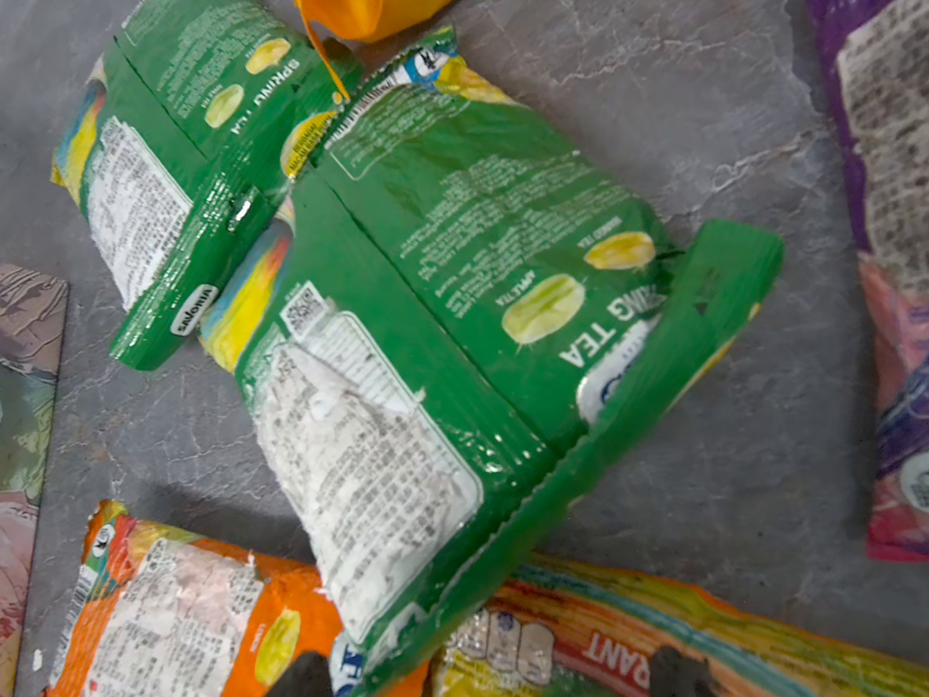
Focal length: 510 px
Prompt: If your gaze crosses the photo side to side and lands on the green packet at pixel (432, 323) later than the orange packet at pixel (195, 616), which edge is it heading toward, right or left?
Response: right

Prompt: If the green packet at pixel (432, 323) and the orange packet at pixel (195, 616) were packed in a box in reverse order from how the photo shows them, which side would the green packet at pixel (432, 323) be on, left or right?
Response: left

